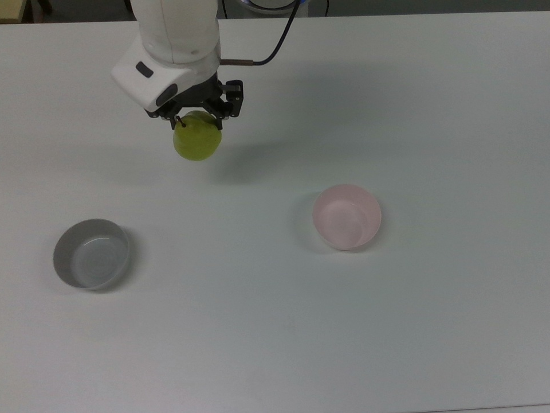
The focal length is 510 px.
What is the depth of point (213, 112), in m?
0.730
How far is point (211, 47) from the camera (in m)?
0.572
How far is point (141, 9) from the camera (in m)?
0.496
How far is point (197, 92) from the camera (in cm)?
64.0
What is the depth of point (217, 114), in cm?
74.5
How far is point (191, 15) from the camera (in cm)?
49.9
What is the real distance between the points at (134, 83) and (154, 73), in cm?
2.6
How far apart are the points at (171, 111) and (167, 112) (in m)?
0.008
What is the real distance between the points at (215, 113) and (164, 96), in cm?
14.9
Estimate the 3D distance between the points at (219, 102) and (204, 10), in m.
0.248
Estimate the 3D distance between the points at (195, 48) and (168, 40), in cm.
3.2
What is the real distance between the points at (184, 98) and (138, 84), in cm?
8.4
